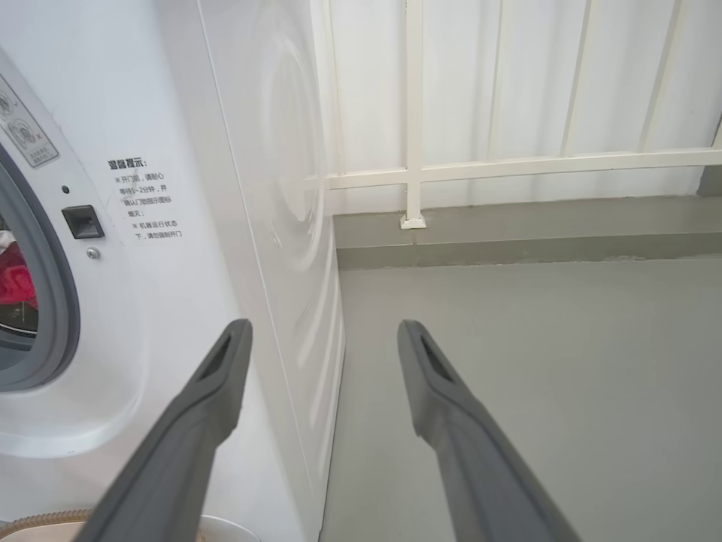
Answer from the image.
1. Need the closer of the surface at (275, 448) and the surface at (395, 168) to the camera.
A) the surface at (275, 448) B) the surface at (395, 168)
A)
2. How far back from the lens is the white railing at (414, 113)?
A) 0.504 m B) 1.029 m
B)
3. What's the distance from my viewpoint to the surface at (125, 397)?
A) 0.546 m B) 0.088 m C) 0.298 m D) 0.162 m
C)
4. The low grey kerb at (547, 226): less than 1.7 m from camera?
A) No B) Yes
B)
